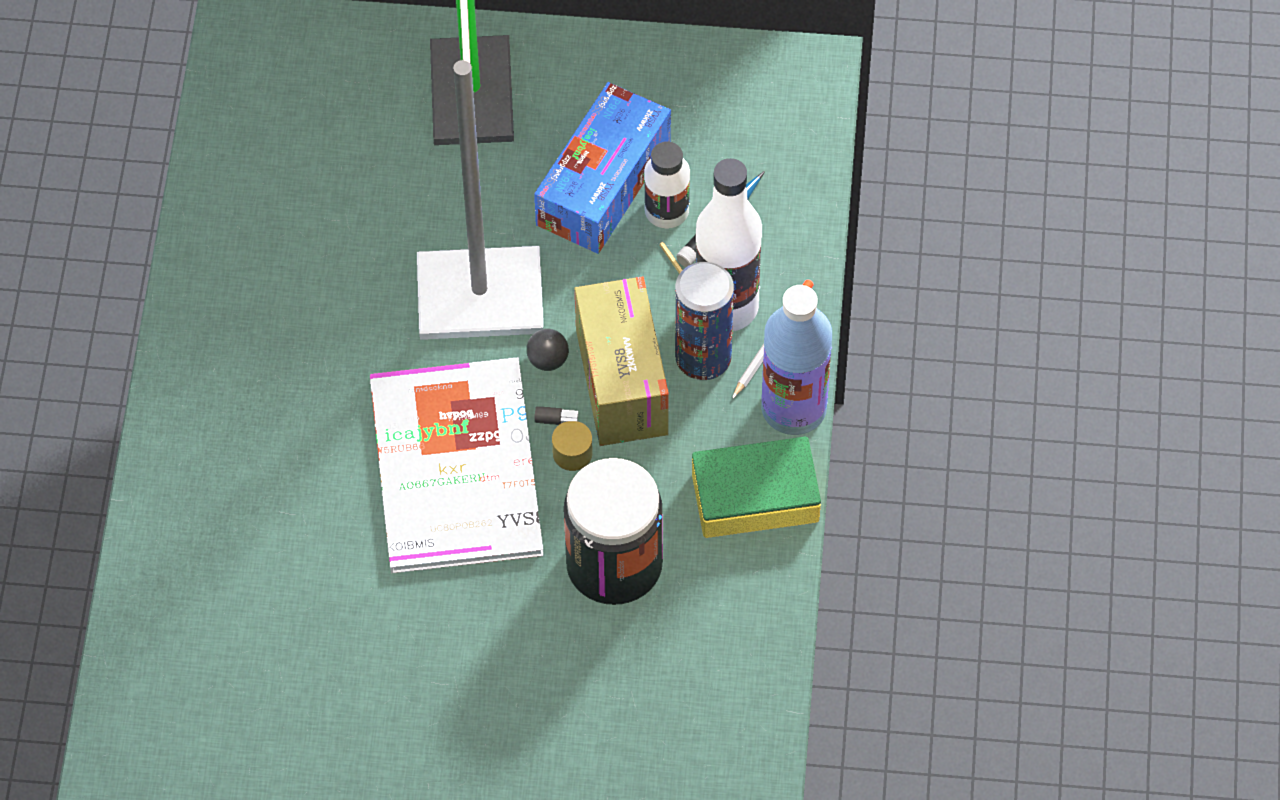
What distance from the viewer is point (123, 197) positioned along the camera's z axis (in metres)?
4.983

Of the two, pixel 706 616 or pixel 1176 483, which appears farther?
pixel 1176 483

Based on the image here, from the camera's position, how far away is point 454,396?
3.750m

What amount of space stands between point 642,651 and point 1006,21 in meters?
1.698

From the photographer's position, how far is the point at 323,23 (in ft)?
13.044

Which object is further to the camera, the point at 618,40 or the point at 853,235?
the point at 853,235

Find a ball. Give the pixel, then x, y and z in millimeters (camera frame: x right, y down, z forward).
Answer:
(547, 349), at (-86, -47, 3747)

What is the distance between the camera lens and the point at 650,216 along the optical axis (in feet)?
12.632

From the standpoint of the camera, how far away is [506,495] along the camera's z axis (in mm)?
3698

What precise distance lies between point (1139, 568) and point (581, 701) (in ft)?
4.211

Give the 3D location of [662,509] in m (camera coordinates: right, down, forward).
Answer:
(0.020, 0.097, 3.581)

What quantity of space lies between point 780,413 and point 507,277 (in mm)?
302

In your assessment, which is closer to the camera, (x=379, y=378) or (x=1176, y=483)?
(x=379, y=378)

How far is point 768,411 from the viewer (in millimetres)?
3730

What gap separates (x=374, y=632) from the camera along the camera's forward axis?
3.644m

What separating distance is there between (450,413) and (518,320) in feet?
0.384

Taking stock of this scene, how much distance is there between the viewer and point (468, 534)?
3.679 meters

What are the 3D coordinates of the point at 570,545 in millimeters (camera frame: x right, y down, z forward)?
(-62, 130, 3597)
